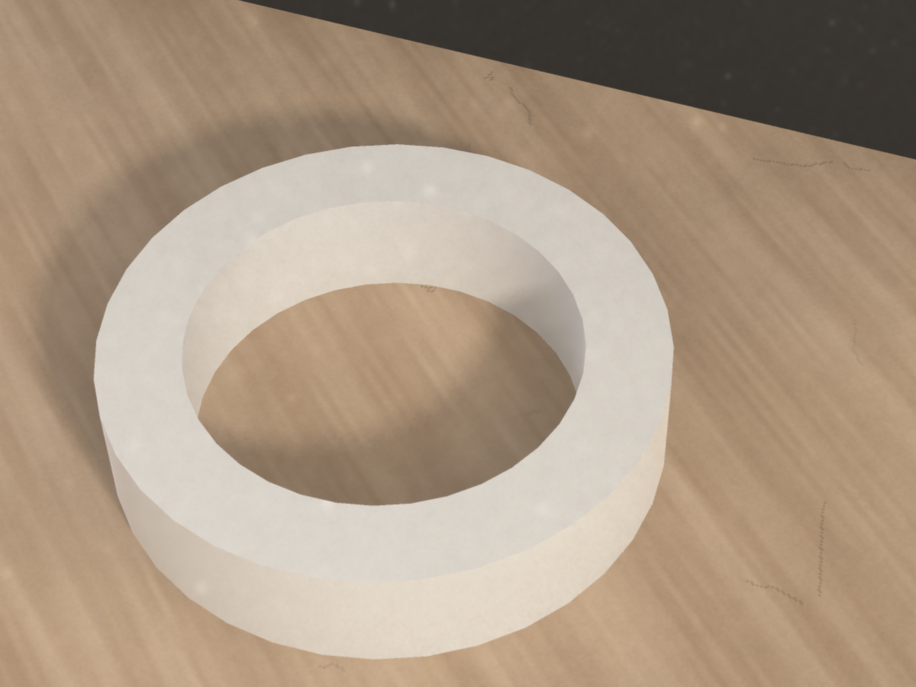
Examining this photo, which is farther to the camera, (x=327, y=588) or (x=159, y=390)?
(x=159, y=390)

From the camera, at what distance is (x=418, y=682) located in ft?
1.24

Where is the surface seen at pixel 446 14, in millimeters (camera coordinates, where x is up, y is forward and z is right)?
(75, 483, -3)

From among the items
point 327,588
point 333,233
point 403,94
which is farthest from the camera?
point 403,94

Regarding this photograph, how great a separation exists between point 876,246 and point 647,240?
48mm

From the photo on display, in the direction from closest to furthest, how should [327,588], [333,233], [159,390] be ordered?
[327,588], [159,390], [333,233]

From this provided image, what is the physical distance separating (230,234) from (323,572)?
84mm

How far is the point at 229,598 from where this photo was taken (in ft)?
1.25

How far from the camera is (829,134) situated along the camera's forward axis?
1.535 ft

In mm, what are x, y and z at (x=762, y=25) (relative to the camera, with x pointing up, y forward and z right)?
(68, 452, 65)

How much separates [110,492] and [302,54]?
0.13m

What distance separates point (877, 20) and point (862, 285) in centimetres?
5.5

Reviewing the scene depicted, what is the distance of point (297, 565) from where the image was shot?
366 mm

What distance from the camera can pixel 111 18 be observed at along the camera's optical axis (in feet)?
1.64

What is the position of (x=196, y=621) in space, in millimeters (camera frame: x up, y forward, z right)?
(-51, 387, -48)

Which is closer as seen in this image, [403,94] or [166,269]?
[166,269]

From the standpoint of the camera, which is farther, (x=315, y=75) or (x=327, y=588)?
(x=315, y=75)

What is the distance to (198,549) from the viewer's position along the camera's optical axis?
37.4cm

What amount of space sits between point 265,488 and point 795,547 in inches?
3.93

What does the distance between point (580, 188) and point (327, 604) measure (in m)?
0.13

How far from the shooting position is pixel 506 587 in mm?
373

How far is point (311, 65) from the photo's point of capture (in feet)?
1.60

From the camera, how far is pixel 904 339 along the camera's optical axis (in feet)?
1.41
